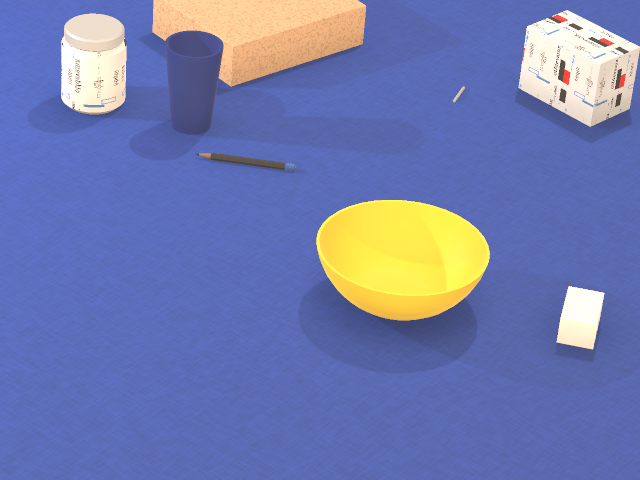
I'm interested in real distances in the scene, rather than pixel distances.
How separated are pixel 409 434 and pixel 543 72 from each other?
0.68m

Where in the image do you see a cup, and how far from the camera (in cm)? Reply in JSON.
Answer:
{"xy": [192, 79], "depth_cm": 236.9}

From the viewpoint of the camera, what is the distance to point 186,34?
2403 millimetres

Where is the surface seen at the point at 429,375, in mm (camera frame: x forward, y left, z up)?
(2065, -106, -131)

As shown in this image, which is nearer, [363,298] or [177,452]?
[177,452]

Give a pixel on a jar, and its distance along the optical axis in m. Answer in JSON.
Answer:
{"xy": [93, 64], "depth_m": 2.396}

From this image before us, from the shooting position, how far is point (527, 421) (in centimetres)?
201.5

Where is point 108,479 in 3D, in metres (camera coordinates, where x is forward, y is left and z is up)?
(1.901, 0.189, -0.214)

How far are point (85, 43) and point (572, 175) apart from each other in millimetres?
566

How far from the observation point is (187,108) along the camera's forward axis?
7.854ft

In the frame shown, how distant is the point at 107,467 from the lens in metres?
1.92

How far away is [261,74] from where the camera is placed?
8.325 ft

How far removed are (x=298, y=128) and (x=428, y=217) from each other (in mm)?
291

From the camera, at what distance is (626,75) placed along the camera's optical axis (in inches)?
98.40

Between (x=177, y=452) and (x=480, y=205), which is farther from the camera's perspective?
(x=480, y=205)

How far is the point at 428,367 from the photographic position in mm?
2076

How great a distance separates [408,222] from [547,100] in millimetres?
392

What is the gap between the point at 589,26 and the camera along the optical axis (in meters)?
2.53

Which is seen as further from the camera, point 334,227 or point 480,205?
point 480,205
